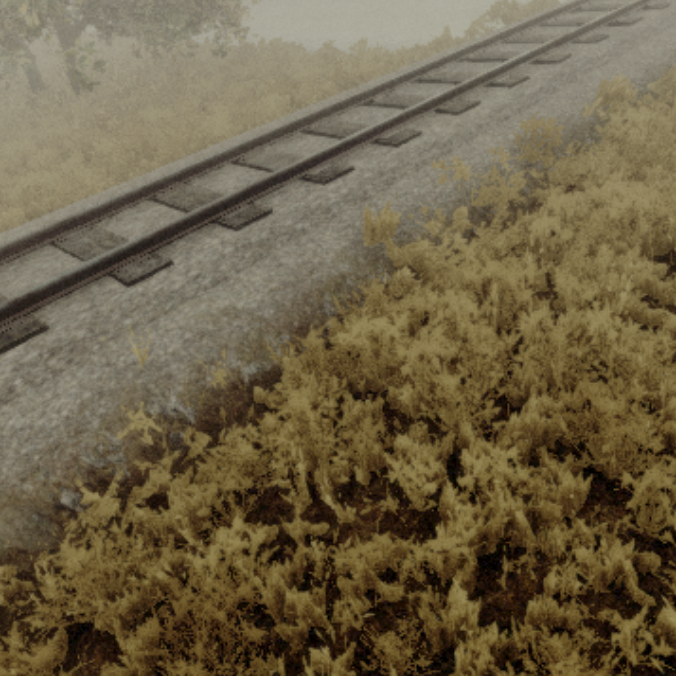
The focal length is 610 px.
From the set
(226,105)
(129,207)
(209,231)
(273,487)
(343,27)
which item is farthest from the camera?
(343,27)

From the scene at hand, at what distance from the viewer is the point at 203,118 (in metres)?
13.0

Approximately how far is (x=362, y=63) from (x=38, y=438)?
11.1 metres

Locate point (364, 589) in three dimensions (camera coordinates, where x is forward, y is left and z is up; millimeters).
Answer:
(3733, -168, -1553)

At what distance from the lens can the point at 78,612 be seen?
3.72 m

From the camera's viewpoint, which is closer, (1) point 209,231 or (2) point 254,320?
(2) point 254,320

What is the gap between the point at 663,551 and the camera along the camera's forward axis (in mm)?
3645

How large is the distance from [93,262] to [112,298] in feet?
1.78

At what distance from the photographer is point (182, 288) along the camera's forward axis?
6.22 m

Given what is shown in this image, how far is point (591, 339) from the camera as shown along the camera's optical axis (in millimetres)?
5055

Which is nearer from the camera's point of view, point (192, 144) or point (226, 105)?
point (192, 144)

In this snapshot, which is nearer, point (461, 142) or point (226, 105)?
point (461, 142)

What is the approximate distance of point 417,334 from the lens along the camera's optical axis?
207 inches

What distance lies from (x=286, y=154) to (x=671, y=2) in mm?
9884

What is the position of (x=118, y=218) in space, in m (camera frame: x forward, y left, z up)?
(7.94, 2.83, 1.55)

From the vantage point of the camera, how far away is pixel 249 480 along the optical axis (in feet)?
14.1

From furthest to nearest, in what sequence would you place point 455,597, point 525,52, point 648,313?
point 525,52 > point 648,313 > point 455,597

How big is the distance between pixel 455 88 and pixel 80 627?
870 cm

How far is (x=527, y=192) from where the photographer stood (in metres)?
7.50

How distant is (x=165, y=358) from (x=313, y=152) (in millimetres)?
4601

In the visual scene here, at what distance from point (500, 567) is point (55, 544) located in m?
3.10

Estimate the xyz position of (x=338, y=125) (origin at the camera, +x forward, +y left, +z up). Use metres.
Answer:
(9.45, -0.01, 3.31)

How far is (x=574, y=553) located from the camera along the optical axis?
375cm
